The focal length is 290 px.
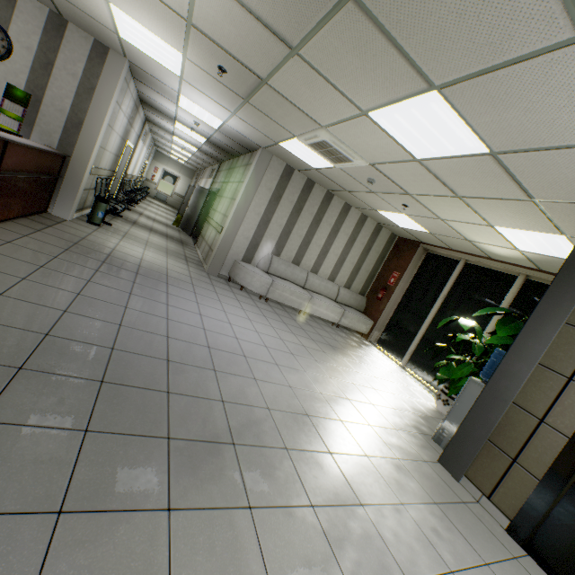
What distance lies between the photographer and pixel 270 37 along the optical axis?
283 centimetres

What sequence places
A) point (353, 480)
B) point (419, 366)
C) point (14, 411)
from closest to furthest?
1. point (14, 411)
2. point (353, 480)
3. point (419, 366)

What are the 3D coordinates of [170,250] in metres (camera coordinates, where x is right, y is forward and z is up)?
(-3.15, 7.71, 1.00)

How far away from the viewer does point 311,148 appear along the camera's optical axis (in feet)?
16.7

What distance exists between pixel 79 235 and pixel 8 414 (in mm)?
4565

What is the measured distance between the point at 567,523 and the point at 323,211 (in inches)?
274

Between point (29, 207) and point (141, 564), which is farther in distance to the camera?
point (29, 207)

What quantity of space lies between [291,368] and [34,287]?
10.3ft

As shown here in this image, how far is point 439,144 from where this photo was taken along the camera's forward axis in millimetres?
3199

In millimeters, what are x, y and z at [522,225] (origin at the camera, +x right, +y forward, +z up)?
(3409, 4172, 893)

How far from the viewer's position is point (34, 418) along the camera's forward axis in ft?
5.55

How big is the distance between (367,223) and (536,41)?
6912 mm

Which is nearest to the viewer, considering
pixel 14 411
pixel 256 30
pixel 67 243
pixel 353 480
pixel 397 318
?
pixel 14 411

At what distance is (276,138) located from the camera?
5680 millimetres

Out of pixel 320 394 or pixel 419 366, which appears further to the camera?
pixel 419 366

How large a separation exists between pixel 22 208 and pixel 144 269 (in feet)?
6.56

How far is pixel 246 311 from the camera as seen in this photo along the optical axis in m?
5.72

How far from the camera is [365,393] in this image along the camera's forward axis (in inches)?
178

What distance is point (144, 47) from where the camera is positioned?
4.49 meters

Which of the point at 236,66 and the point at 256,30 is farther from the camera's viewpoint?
the point at 236,66

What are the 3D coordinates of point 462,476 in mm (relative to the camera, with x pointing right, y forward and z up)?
(1998, 3287, -2162)

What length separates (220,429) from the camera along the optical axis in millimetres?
2312

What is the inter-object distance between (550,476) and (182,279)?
5.78 meters
